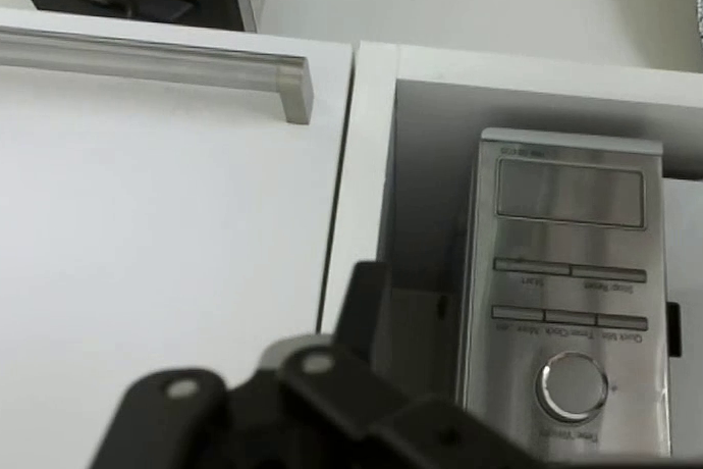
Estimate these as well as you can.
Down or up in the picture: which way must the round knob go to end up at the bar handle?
Up
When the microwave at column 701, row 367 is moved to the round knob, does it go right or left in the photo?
Left
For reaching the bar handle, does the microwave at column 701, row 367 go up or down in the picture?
Up
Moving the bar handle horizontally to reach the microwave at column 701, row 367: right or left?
Right
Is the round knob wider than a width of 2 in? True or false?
False
